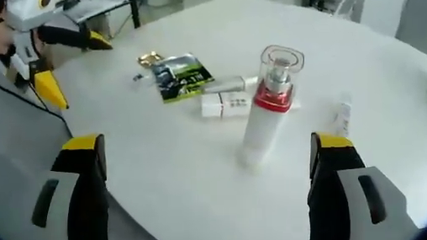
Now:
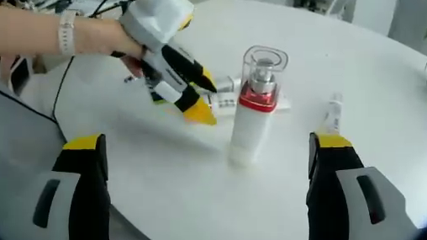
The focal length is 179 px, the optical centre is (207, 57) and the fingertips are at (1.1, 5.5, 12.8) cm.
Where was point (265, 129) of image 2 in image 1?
[278, 129]
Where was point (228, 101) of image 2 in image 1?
[239, 100]
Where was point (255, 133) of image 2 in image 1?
[269, 133]
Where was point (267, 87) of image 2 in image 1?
[283, 87]
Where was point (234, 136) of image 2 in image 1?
[247, 136]
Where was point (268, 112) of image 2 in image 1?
[283, 112]
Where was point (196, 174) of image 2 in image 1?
[205, 173]
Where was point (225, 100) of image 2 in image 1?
[237, 100]
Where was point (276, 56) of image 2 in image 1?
[292, 56]
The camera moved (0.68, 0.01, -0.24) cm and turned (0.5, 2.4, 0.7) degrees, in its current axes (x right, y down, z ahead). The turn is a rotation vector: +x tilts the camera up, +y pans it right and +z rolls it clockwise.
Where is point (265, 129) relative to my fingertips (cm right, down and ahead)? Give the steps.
In image 1: (278, 129)
Lens distortion: too large to triangulate
Depth: about 17.2 cm
Right of the camera: about 6.1 cm
Down from the camera: about 7.6 cm
Offset = (right, down, depth) - fingertips = (6.1, 7.6, 17.2) - (1.1, 5.5, 12.8) = (5.0, 2.1, 4.4) cm
If I closed now, would that point be between the fingertips? no
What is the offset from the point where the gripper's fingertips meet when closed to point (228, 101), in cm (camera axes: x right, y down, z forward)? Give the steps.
In image 1: (239, 100)
Lens distortion: small
With the camera's turn undone = (239, 100) rotated by (-0.5, -2.4, -0.7) degrees = (232, 101)
Disparity in x = 232 - 228 = 4 px, too small to triangulate
Depth: about 29.6 cm
Right of the camera: about 3.6 cm
Down from the camera: about 7.5 cm
Offset = (right, down, depth) - fingertips = (3.6, 7.5, 29.6) - (1.1, 5.5, 12.8) = (2.5, 2.0, 16.8) cm
If I closed now, would that point be between the fingertips? no
